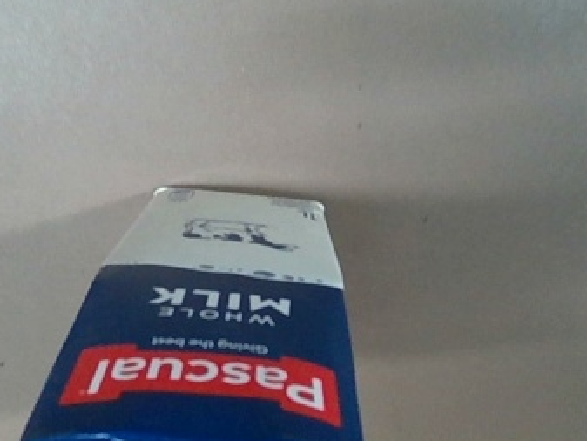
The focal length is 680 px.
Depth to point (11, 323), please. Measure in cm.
Estimated at 31.7 centimeters.

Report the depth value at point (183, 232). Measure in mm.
Approximately 198 millimeters.

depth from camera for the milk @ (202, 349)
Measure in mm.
I'd estimate 137 millimeters.

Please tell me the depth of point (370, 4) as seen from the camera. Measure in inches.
Somewhere near 11.3 inches.

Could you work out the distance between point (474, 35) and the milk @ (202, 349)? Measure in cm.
About 21.0 centimeters, straight-line.

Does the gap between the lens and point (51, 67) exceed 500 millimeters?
no

